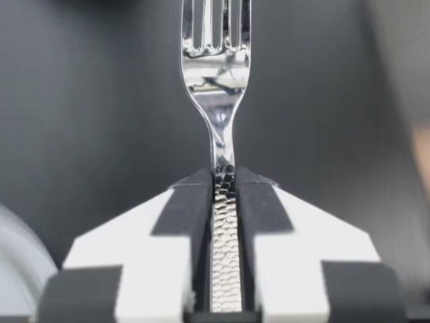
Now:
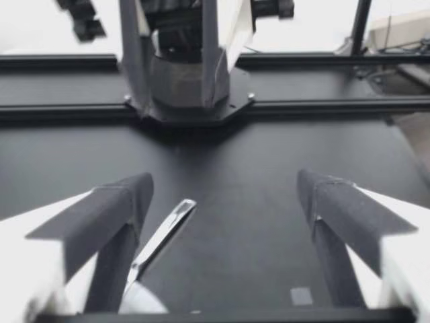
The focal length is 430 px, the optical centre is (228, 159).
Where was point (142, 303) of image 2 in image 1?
[27, 247]
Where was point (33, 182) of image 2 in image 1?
out of view
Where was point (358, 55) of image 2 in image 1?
out of view
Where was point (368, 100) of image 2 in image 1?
out of view
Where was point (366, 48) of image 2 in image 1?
out of view
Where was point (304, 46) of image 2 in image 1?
out of view
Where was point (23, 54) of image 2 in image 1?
out of view
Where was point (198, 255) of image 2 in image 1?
[94, 182]
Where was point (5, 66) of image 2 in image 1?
out of view
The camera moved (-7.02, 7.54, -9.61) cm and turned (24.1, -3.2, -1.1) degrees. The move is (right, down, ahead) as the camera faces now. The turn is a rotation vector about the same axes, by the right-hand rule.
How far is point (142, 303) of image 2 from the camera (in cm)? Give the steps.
Match in image 1: (27, 247)
Lens distortion: small
Corrected for the turn = (27, 247) rotated by (-24.1, 3.2, 1.1) degrees = (15, 457)
Shift in y = 457 - 303 = 154 px
Pixels from centre = 457 - 159 = 298 px
Depth = (focal length * move down - pixels from centre * move ahead) / shift = (430 * 7.54 - 298 * (-9.61)) / 154 = (3242.2 - (-2863.78)) / 154 = 6105.98 / 154 = 39.6 cm
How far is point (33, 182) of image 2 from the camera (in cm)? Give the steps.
Match in image 1: out of view, so can't triangulate
Estimated depth: about 52.0 cm
